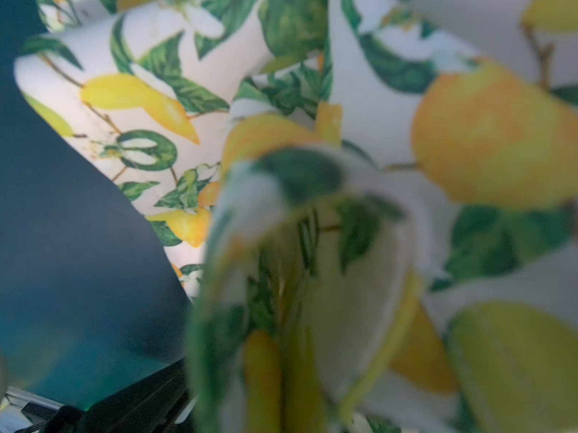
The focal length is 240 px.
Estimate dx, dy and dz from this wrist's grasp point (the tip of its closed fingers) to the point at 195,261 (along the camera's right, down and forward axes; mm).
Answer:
(-45, -27, 25)

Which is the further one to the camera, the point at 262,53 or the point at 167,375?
the point at 167,375

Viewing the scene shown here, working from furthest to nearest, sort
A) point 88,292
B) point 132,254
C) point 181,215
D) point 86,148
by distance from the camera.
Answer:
point 88,292 → point 132,254 → point 181,215 → point 86,148

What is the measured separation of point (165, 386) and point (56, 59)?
12.6 cm

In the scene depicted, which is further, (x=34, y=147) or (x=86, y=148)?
(x=34, y=147)

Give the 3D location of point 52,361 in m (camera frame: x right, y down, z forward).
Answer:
(-0.243, 0.139, 0.244)

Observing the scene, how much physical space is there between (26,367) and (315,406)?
0.394 metres

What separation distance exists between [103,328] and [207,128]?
7.55 inches

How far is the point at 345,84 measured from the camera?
0.198 feet

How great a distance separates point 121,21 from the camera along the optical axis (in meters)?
0.065

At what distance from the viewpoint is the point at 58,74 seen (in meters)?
0.069

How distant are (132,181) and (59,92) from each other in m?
0.034

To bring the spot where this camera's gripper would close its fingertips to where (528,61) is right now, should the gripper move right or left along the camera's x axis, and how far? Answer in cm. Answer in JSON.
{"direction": "right", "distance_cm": 6.1}

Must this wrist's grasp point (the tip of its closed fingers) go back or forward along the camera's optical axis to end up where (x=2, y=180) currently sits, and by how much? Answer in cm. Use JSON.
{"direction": "forward", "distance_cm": 3.7}

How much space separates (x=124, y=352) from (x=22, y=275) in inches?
3.71

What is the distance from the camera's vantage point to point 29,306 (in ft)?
0.651

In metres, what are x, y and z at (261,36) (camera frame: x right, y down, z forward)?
(-0.007, -0.045, 0.064)

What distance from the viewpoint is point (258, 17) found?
0.061 m

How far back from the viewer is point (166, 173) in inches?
3.70

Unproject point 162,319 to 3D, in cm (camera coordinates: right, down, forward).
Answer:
(-8.7, 6.5, 16.4)

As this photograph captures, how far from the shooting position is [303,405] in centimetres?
6.6

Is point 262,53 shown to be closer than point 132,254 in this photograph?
Yes

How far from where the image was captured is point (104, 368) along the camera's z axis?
222mm

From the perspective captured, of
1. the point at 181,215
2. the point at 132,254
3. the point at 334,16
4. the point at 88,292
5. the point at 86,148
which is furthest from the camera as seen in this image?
the point at 88,292

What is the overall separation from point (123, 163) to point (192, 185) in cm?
2.6

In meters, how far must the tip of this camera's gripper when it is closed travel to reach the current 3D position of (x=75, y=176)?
0.129

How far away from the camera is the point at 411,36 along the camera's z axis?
54 millimetres
